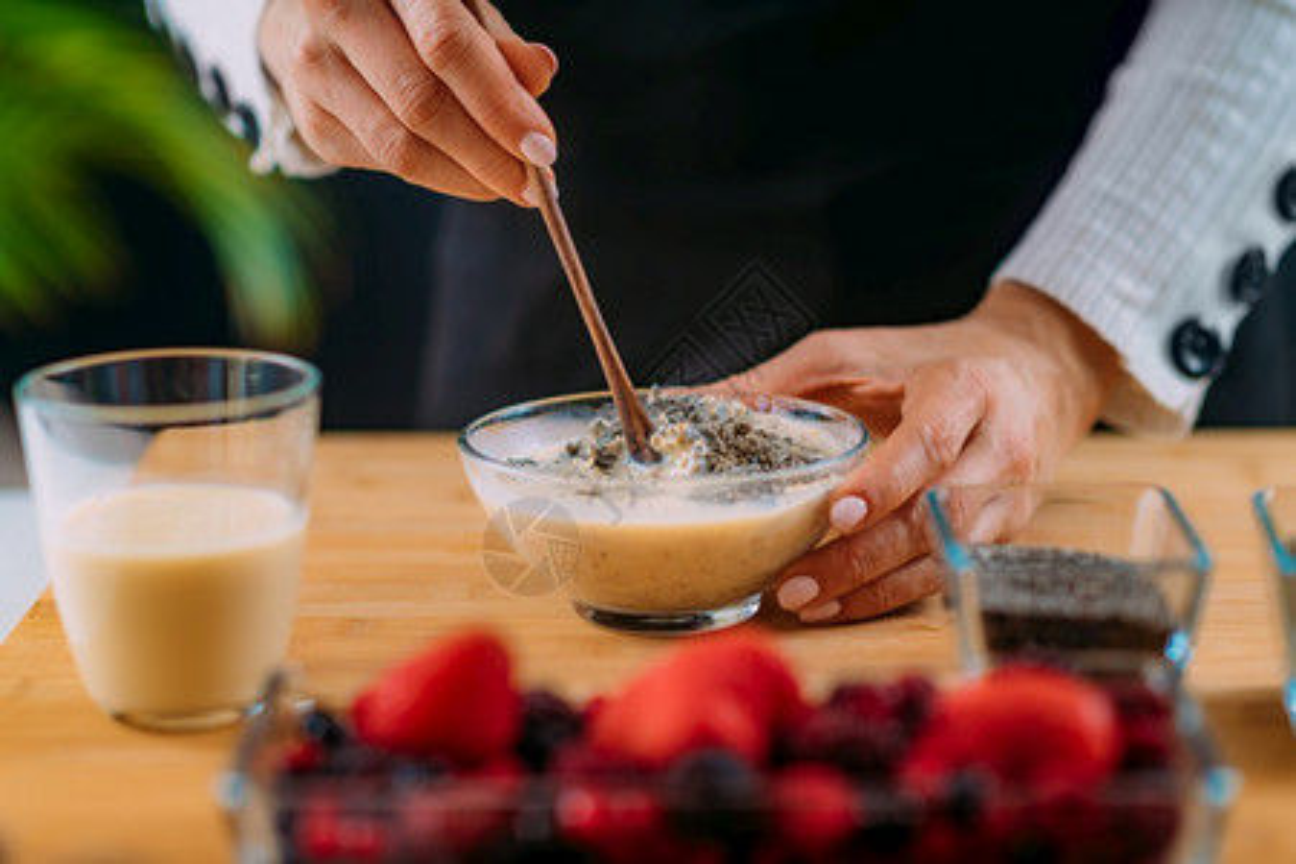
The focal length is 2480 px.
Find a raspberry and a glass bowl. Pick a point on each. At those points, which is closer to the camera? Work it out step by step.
Raspberry: pixel (848, 741), depth ~ 55.3 cm
Glass bowl: pixel (649, 516), depth ~ 71.5 cm
Compare the depths: 55.3 < 71.5
Closer: raspberry
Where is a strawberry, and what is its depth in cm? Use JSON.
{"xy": [1020, 730], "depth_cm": 54.5}
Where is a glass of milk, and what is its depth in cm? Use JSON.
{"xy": [174, 522], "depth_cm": 67.3}
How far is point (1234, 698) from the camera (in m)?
0.692
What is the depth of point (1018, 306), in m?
0.922
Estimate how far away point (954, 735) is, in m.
0.549
